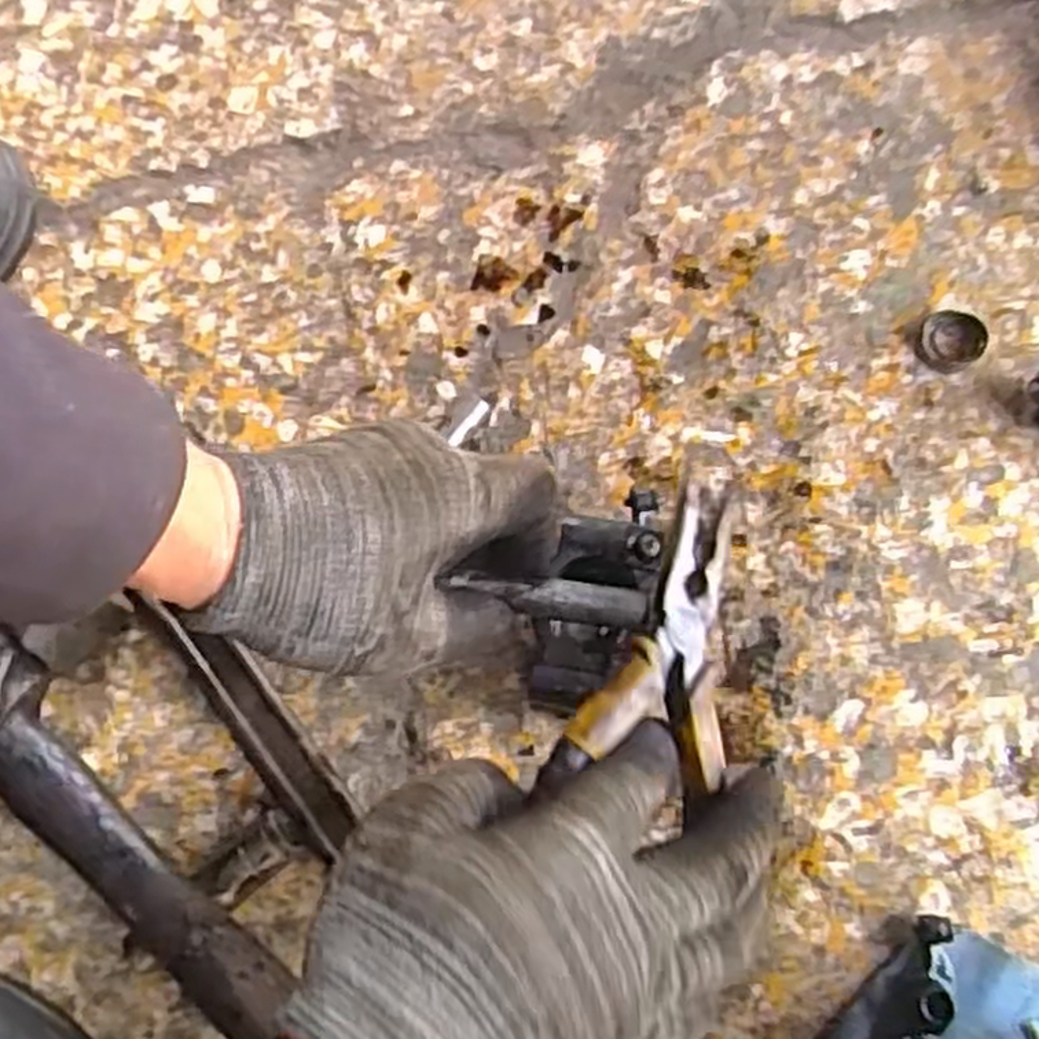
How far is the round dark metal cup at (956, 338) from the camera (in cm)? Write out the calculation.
Endpoints: (914, 341), (988, 341)
Real size: about 3.3 cm
Size in the image = 988 - 914 = 74 px
Focal length: about 1040 px
Depth = focal length * real size / size in the image = 1040 * 3.3 / 74 = 46.4 cm
